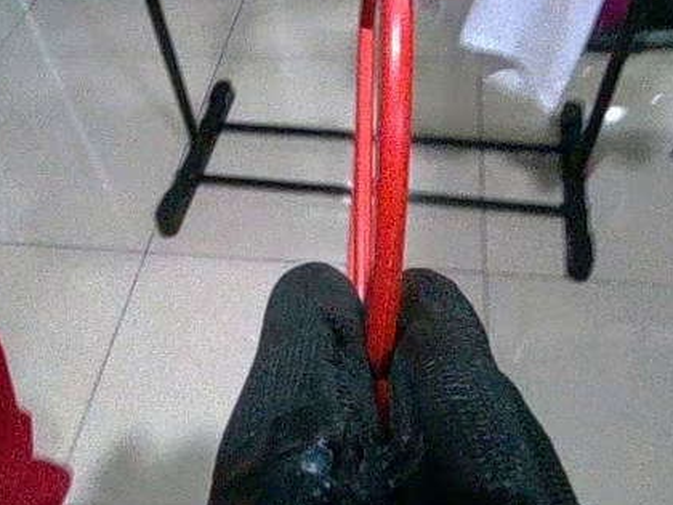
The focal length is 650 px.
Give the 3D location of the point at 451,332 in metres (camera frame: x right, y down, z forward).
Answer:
(0.013, 0.009, 0.073)

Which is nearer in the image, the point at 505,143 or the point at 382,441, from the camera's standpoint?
the point at 382,441

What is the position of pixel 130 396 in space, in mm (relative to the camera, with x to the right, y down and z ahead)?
(-278, 195, 865)

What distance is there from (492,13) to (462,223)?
320 millimetres

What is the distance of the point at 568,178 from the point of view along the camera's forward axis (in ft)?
3.21

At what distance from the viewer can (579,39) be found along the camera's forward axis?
0.72 m

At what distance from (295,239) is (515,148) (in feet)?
1.27

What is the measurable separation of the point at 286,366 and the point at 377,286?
0.59 inches

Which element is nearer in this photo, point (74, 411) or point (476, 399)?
point (476, 399)

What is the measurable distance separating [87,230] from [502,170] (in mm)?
676

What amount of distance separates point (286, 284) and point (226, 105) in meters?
1.14

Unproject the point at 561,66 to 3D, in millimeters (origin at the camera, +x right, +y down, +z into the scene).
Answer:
(256, -212, 741)

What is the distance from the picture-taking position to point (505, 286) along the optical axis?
2.981 feet

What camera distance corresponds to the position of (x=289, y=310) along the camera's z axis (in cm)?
7.8

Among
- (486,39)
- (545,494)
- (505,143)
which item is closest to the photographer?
(545,494)

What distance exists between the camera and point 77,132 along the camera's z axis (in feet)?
3.91

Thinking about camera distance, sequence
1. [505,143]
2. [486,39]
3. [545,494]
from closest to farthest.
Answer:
1. [545,494]
2. [486,39]
3. [505,143]

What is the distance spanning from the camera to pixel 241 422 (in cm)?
6.5

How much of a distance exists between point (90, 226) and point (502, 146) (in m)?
0.69

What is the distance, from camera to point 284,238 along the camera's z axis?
3.268 feet

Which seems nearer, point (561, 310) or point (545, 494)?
point (545, 494)

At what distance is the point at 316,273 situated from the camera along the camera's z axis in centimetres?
8.7

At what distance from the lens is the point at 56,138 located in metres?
1.19
